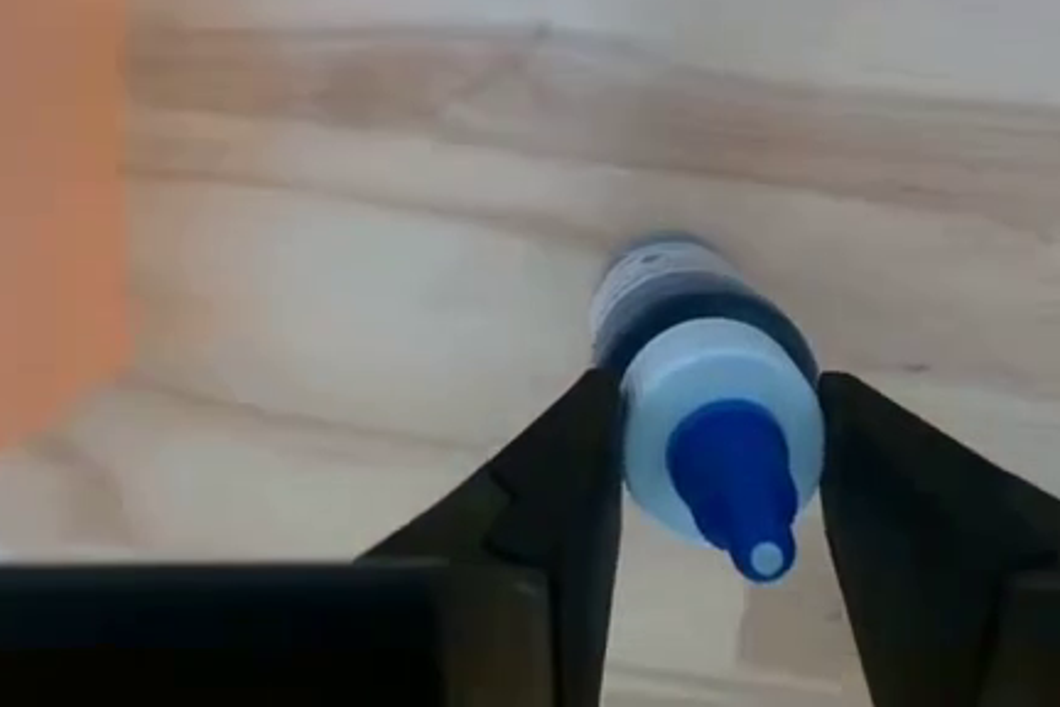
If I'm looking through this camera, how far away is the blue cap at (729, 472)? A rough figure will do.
Around 9 centimetres.
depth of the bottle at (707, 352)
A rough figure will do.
Around 10 centimetres.
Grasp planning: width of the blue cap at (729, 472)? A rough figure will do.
Around 1 centimetre.
